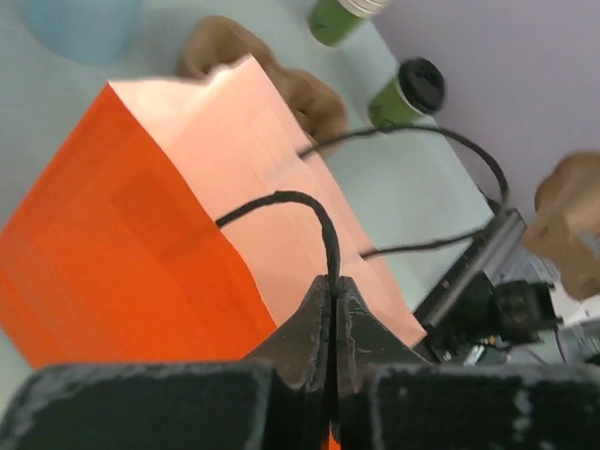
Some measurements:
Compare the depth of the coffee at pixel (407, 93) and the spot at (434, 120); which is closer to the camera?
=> The coffee at pixel (407, 93)
